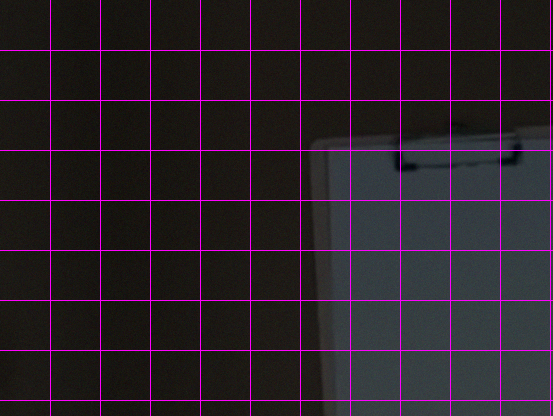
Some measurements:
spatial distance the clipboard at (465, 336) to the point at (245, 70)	10.5 inches
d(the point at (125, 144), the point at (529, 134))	12.2 inches
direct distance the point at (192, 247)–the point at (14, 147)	6.2 inches
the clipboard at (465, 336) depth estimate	22.4 inches
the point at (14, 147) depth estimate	21.9 inches
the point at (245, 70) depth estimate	22.5 inches
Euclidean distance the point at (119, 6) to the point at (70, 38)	1.8 inches
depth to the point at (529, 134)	22.9 inches
